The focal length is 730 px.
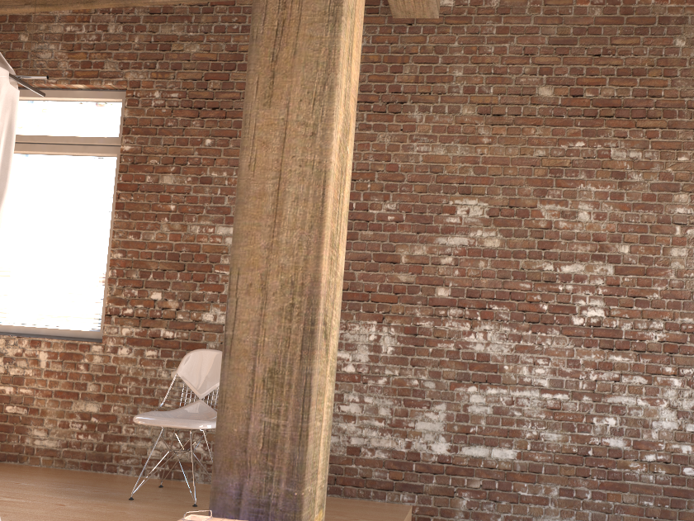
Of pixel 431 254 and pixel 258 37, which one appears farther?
pixel 431 254

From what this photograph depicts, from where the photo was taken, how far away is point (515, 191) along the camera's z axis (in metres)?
4.65

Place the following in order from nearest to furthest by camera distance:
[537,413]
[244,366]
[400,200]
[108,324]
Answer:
[244,366], [537,413], [400,200], [108,324]

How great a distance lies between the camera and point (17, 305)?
17.6 feet

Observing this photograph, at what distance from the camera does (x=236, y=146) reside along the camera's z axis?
5071mm

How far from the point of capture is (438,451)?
14.9ft

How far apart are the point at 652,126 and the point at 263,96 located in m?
3.17

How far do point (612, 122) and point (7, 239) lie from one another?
4283 millimetres

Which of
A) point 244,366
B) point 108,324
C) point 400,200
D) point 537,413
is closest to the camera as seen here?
point 244,366

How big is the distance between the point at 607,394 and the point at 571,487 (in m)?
0.62

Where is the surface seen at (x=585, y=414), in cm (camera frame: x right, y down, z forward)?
(148, 96, 439)

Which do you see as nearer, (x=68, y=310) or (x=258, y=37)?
(x=258, y=37)

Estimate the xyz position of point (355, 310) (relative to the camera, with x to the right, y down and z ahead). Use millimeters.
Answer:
(57, 332, 4769)

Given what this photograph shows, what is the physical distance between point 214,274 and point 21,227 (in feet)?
5.10

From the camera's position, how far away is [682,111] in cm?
450

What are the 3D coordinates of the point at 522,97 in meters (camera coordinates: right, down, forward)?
(1.13, -1.05, 4.72)

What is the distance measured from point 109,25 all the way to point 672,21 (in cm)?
383

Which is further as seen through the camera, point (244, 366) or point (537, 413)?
point (537, 413)

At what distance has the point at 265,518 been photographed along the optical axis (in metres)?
2.07

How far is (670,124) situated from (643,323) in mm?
1258

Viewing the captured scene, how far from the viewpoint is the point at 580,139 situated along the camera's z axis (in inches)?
181

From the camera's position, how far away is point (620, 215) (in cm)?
450

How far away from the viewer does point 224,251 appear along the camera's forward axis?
16.4 feet
